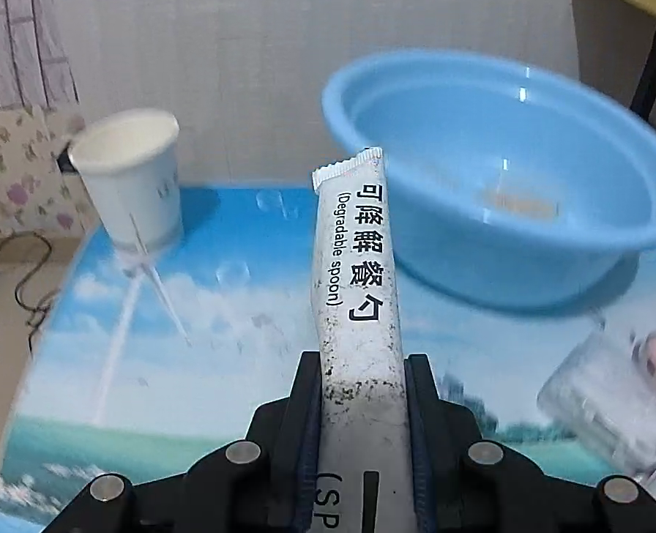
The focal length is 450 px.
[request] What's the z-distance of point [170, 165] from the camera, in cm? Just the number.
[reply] 26.8
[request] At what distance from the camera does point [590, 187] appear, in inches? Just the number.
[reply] 12.8
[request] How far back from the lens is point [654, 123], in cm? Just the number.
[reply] 62.7
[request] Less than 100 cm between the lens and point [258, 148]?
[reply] Yes.
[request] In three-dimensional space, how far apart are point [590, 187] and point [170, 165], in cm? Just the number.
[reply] 32.1
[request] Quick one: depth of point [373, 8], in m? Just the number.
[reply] 0.658
